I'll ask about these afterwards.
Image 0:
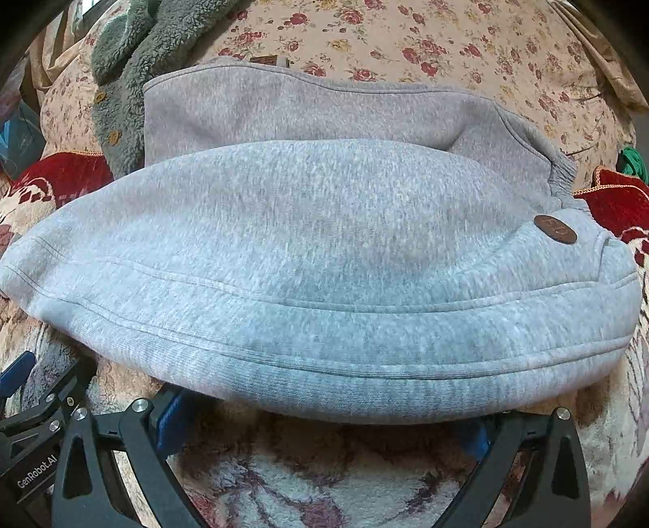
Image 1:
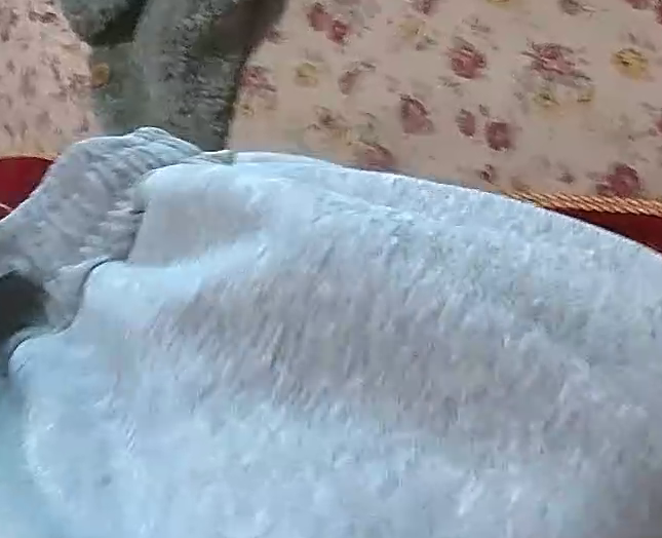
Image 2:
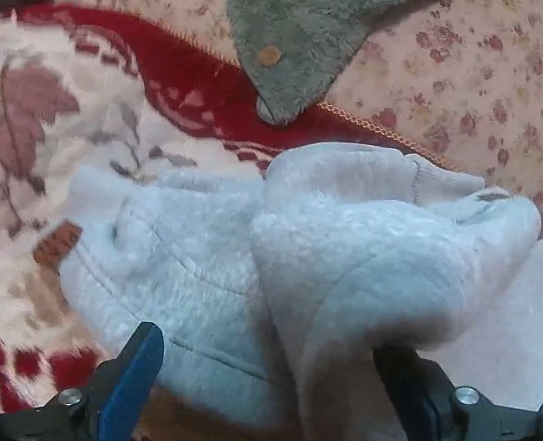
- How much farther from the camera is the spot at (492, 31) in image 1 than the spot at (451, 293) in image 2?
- 0.340 metres
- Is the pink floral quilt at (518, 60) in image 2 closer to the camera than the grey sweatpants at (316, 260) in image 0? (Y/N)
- N
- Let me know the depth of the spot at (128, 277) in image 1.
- roughly 0.188 metres
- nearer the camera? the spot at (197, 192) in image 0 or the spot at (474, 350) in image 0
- the spot at (474, 350) in image 0
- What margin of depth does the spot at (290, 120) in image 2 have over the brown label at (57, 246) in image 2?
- roughly 0.210 metres
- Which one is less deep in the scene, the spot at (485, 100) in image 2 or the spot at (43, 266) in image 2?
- the spot at (43, 266) in image 2
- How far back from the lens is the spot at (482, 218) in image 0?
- roughly 0.136 metres
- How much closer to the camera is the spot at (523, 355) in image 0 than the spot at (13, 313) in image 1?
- 0.129 metres
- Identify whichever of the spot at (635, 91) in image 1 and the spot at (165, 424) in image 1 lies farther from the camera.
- the spot at (635, 91) in image 1
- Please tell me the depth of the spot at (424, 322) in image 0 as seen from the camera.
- roughly 0.093 metres
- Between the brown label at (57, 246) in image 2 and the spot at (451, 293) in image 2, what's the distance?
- roughly 0.212 metres
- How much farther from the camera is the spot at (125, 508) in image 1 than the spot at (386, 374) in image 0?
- 0.064 metres
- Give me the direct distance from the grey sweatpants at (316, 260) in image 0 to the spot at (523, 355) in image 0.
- roughly 0.107 metres
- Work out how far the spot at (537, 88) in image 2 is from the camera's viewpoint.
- roughly 0.350 metres
